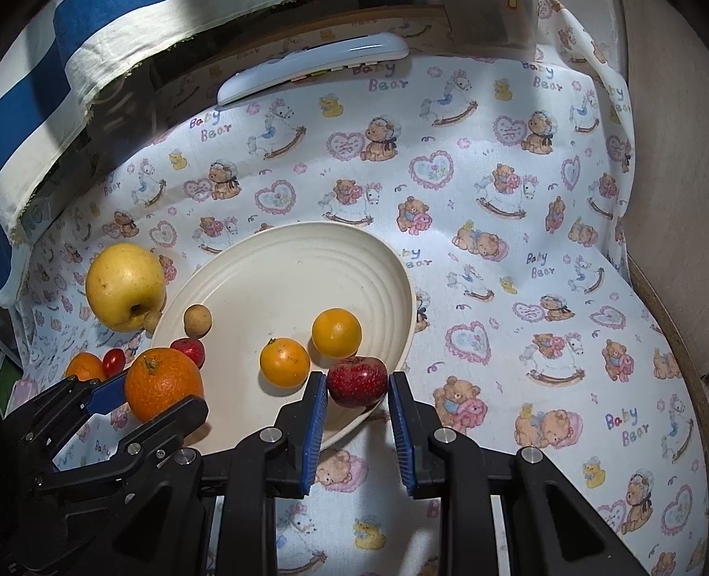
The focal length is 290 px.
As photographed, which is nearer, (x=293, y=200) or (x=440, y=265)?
(x=440, y=265)

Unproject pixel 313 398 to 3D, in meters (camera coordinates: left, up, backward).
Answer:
(0.015, -0.039, -0.097)

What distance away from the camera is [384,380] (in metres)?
0.116

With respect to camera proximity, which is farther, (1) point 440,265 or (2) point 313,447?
(1) point 440,265

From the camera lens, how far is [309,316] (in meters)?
0.195

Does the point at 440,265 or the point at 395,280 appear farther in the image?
the point at 440,265

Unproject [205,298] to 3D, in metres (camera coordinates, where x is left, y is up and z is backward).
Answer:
(0.127, -0.008, -0.224)

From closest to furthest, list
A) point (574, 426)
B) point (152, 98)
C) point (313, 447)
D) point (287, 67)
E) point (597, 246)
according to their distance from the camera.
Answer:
point (313, 447) < point (574, 426) < point (287, 67) < point (152, 98) < point (597, 246)

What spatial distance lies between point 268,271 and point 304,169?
0.089 metres

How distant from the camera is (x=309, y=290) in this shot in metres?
0.212

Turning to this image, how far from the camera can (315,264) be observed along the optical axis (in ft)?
0.747

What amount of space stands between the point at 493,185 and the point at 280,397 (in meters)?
0.219

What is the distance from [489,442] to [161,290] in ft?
0.935

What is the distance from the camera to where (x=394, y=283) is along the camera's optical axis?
0.609 feet

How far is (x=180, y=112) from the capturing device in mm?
243

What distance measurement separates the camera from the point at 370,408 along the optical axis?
12.0 centimetres

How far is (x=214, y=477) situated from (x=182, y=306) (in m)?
0.193

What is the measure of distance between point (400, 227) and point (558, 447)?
0.673 ft

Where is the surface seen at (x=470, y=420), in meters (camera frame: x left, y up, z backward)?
(-0.061, -0.068, -0.130)

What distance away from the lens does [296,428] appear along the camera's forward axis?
81mm

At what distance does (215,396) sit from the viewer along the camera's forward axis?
6.51 inches

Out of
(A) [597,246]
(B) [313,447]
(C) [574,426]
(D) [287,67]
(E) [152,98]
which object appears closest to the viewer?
(B) [313,447]

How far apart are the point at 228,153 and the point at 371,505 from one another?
0.831ft
